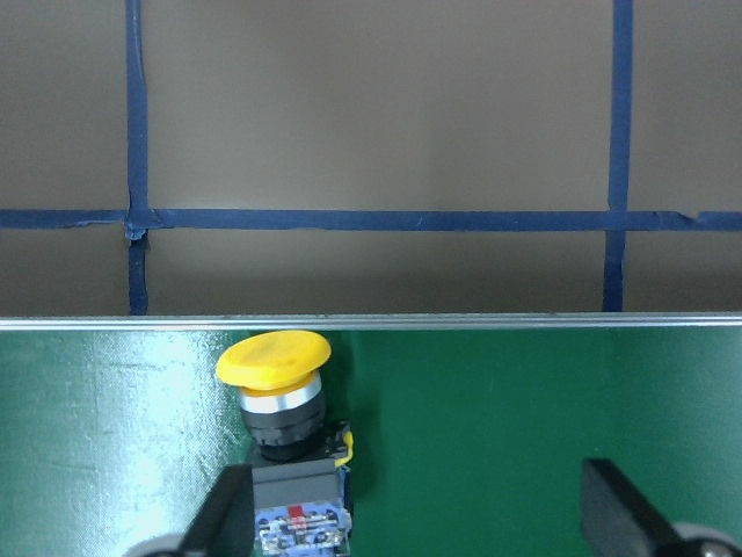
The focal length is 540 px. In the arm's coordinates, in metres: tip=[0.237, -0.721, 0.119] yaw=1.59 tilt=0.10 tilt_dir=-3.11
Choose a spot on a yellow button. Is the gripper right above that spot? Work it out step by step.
Yellow button: pixel (271, 360)
Where the gripper would land: (404, 423)
Offset right in the image ≈ -0.049 m
Offset up in the image ≈ 0.028 m
Image right, in the arm's axes = (cos(yaw), sin(yaw)) = (cos(1.59), sin(1.59)) = (-0.019, 1.000)
Image up, in the arm's axes = (-sin(yaw), cos(yaw)) = (-1.000, -0.019)
Move = offset right × image right + offset up × image up = -0.049 × (-0.019, 1.000) + 0.028 × (-1.000, -0.019) = (-0.027, -0.050) m
Goal = tip + move = (0.237, -0.721) + (-0.027, -0.050) = (0.210, -0.771) m
Length of the move = √((-0.027)² + (-0.050)²) = 0.057 m
Lined up (within 0.02 m)? 0.057 ≥ 0.02, so no
